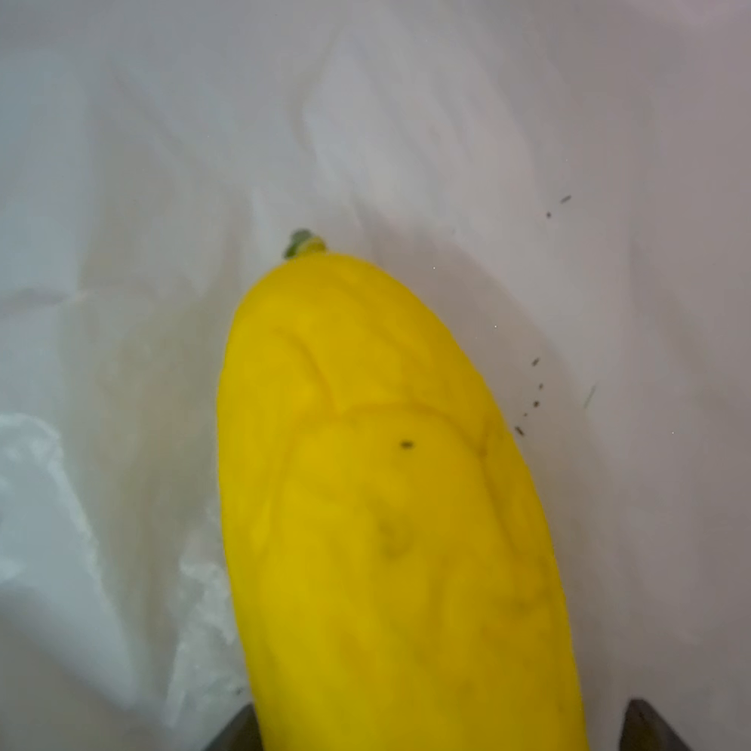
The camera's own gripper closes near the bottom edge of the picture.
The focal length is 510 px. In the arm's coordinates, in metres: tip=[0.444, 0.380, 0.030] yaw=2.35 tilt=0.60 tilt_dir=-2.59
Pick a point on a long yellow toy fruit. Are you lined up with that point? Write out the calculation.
Long yellow toy fruit: pixel (404, 548)
Spot straight below the gripper: (436, 730)
Gap right in the picture ≈ -0.009 m
Gap up in the picture ≈ 0.034 m
Picture right, in the arm's axes = (cos(yaw), sin(yaw)) = (cos(2.35), sin(2.35)) = (-0.703, 0.711)
Picture up, in the arm's axes = (-sin(yaw), cos(yaw)) = (-0.711, -0.703)
Move = gap right × picture right + gap up × picture up = -0.009 × (-0.703, 0.711) + 0.034 × (-0.711, -0.703) = (-0.018, -0.030) m
Target = tip + move = (0.444, 0.380) + (-0.018, -0.030) = (0.426, 0.350) m
Length of the move = √((-0.018)² + (-0.030)²) = 0.035 m
Lined up (within 0.02 m)? 0.035 ≥ 0.02, so no
